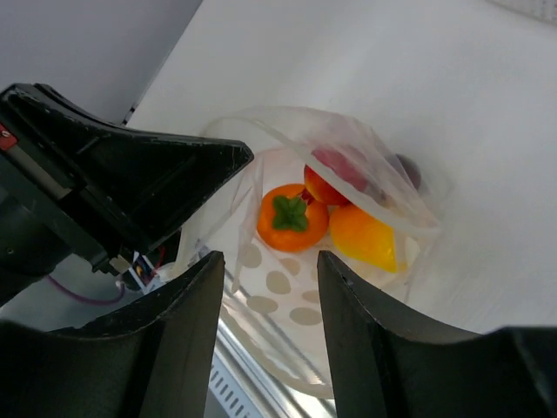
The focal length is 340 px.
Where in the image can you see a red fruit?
(335, 170)

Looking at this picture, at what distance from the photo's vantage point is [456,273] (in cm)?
34.9

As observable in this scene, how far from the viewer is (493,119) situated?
1.175 ft

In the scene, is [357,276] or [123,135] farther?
[123,135]

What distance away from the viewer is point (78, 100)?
0.643 m

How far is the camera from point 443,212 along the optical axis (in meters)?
0.365

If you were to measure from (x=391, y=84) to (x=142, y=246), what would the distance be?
1.188 ft

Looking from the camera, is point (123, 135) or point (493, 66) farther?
point (493, 66)

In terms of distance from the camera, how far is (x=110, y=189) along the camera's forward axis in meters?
0.176

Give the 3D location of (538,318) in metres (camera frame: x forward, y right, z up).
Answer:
(0.311, 0.240, -0.098)

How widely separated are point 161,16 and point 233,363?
2.078 ft

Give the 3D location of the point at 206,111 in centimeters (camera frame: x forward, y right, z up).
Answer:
(56.3, -11.9, 16.5)

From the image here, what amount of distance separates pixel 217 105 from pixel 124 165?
40.3 centimetres

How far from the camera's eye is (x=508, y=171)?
34.3 centimetres

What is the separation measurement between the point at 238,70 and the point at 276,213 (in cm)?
30.1

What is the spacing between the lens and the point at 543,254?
31.8cm

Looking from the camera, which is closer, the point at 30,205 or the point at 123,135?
the point at 30,205

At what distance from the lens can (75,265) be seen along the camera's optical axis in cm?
65.5
